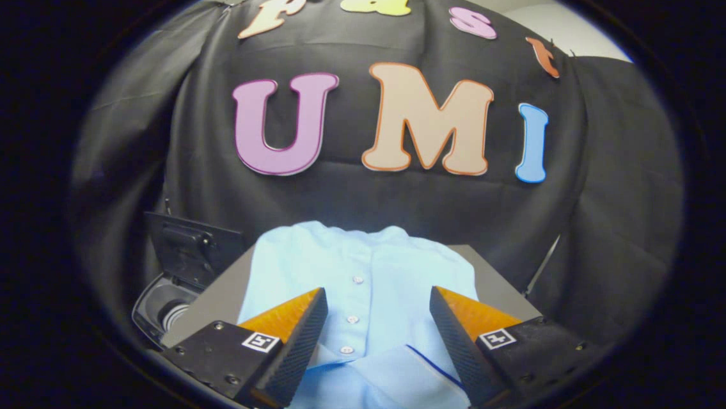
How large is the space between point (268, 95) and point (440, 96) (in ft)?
1.407

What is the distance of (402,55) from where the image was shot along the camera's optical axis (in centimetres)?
38.0

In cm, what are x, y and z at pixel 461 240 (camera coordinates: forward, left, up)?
(53.2, -27.3, -11.8)

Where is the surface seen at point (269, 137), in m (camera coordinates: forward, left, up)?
(0.476, 0.243, 0.193)

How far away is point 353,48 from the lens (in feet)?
1.247

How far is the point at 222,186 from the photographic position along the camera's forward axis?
0.518 metres

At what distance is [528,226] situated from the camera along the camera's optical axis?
0.514m

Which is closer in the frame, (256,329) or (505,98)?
(256,329)

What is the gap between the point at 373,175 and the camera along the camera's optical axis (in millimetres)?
487

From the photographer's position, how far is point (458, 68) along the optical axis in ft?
1.245

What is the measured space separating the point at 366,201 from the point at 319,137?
8.19 inches

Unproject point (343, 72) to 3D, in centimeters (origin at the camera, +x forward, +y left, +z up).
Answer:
(40.2, 5.5, 35.7)

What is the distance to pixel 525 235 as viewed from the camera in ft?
1.715

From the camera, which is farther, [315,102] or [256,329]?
[315,102]

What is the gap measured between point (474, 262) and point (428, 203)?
0.260 m

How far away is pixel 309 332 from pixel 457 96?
553 mm

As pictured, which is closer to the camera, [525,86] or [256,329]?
[256,329]

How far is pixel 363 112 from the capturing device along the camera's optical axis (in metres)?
0.434

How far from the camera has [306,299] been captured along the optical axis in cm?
12.7

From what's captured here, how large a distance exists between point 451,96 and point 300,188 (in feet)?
1.478

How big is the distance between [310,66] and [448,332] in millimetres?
598
